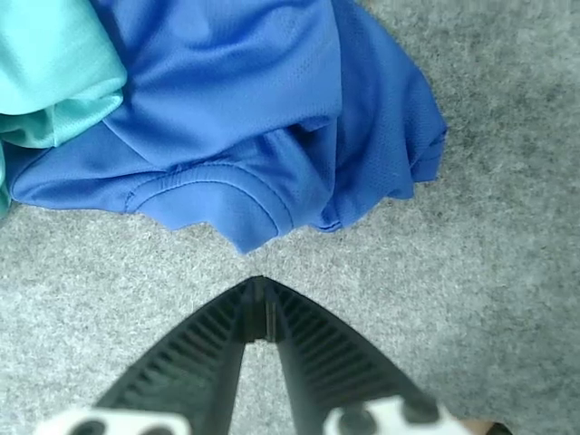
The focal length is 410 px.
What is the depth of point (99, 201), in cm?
19.7
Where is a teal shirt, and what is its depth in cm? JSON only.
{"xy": [45, 72], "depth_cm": 14.1}
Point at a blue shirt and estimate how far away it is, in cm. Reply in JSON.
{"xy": [254, 118], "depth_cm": 14.9}
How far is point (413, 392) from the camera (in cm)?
8.1
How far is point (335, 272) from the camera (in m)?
0.199
